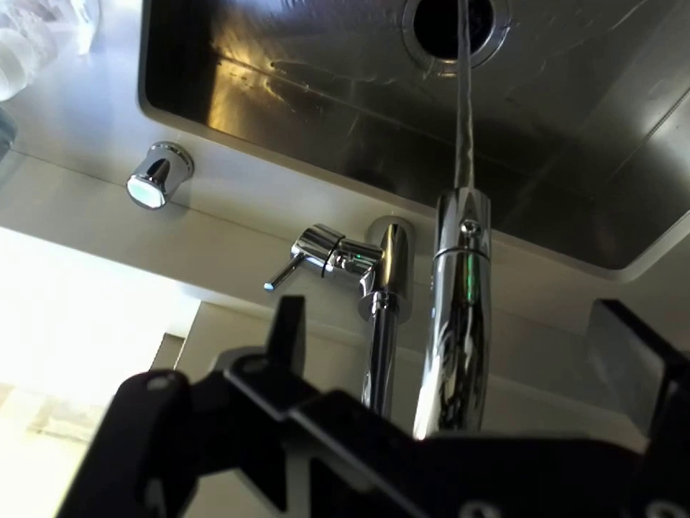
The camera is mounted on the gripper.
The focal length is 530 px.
**Question:** Give me the depth of the faucet handle located at (313, 249).
**Answer:** The distance between the lens and the faucet handle located at (313, 249) is 0.512m.

**Question:** I'm wondering how far the faucet handle located at (313, 249) is from the running faucet located at (456, 323).
**Answer:** The distance of the running faucet located at (456, 323) from the faucet handle located at (313, 249) is about 0.294m.

**Question:** I want to know how far point (31, 26) is from point (127, 427).
**Answer:** The distance separating point (31, 26) and point (127, 427) is roughly 0.406m.

**Question:** Determine the distance from point (19, 332) to point (568, 67).
**Answer:** The direct distance between point (19, 332) and point (568, 67) works out to 0.719m.

